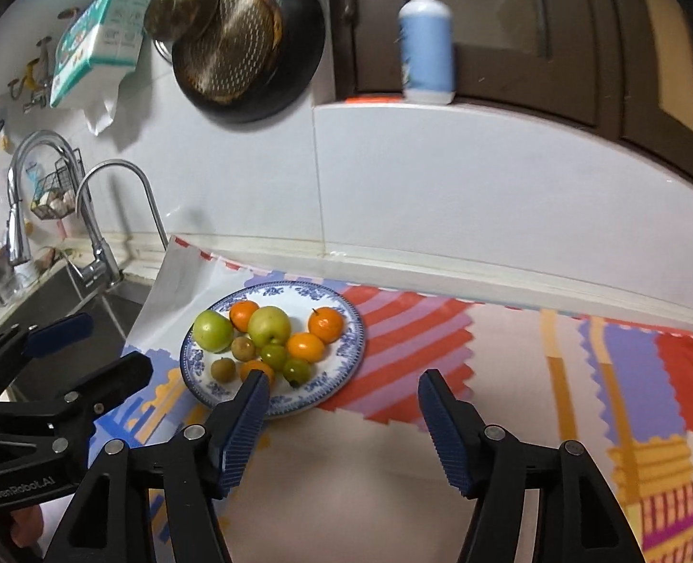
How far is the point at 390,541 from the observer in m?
0.152

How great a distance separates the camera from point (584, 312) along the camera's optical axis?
1.024 feet

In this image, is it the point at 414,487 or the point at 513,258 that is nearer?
the point at 414,487

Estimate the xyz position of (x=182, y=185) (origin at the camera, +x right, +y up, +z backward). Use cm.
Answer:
(-27.9, 16.7, -42.8)

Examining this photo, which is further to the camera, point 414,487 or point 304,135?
point 304,135

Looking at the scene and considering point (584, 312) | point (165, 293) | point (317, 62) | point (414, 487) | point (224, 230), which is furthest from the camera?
point (224, 230)

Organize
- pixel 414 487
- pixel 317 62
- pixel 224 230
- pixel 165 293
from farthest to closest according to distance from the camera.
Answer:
pixel 224 230 → pixel 165 293 → pixel 317 62 → pixel 414 487

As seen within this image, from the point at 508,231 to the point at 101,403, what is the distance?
0.393 m

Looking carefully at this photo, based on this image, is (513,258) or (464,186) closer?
(464,186)

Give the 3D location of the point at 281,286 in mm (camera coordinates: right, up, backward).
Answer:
(-93, -7, -414)

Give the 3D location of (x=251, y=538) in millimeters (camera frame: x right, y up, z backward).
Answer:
(-73, -197, -153)

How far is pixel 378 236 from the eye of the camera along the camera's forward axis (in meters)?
0.381

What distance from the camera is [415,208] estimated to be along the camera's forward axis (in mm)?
343

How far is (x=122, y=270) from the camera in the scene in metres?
0.532

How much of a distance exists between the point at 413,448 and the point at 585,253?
318mm

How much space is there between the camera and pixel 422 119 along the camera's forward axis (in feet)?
0.917

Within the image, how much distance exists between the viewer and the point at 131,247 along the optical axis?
558mm

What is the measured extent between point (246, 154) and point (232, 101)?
8.7 centimetres

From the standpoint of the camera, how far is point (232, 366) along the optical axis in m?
0.287

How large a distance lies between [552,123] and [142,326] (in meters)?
0.612

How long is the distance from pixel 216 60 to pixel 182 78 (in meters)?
0.065

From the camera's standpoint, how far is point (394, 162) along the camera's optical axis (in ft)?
1.046

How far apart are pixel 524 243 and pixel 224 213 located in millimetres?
436
